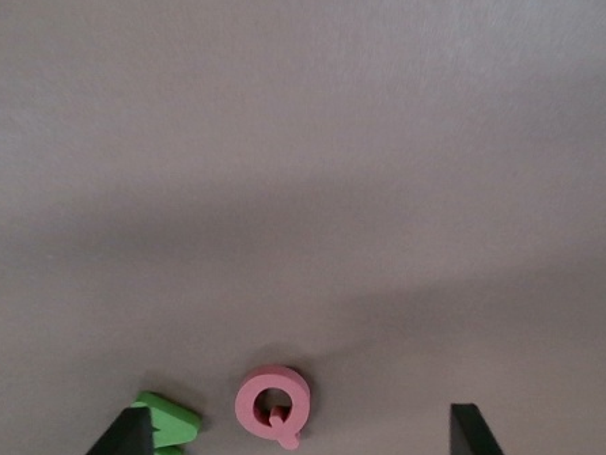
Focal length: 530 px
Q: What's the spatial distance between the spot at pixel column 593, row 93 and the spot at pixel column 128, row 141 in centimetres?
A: 19.0 centimetres
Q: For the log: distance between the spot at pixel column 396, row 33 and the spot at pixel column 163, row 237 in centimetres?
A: 12.6 centimetres
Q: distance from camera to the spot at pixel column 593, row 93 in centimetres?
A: 20.6 centimetres
